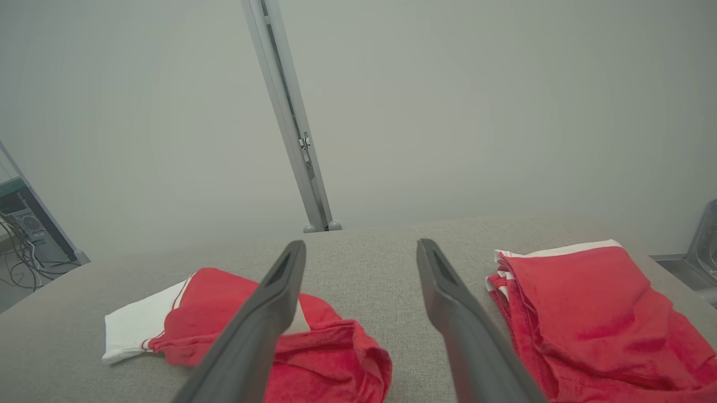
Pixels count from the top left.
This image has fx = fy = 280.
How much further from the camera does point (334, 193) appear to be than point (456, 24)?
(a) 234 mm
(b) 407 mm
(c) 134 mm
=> a
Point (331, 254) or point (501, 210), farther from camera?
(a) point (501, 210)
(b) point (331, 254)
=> a
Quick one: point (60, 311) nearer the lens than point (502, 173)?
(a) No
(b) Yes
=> b
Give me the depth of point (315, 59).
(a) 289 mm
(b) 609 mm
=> b
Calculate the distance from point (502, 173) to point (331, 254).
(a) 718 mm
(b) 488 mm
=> b
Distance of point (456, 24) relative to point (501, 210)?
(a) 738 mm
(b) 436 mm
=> b
